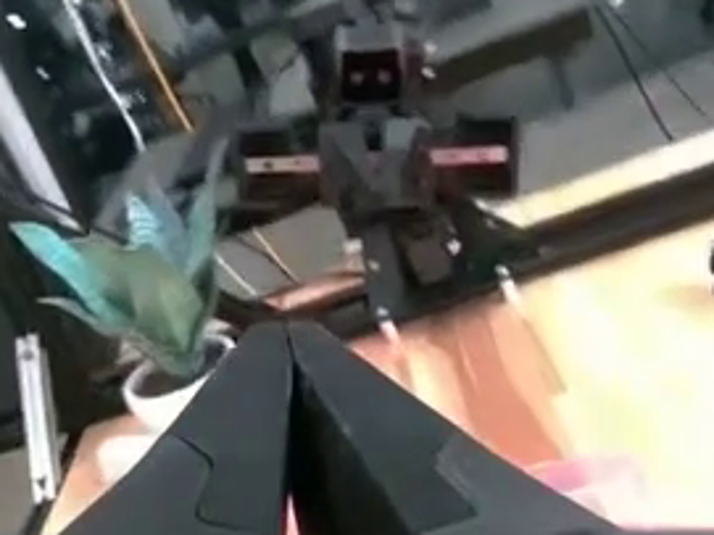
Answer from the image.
The distance from the camera to the spot at pixel (48,465) is 0.722 m.
In camera coordinates, the spot at pixel (362,275) has a depth of 0.860 m.
The depth of the spot at pixel (388,459) is 0.071 m.
From where the picture was taken, the spot at pixel (541,48) is about 1.073 m away.
Looking through the camera, the spot at pixel (96,101) is about 3.661 m away.
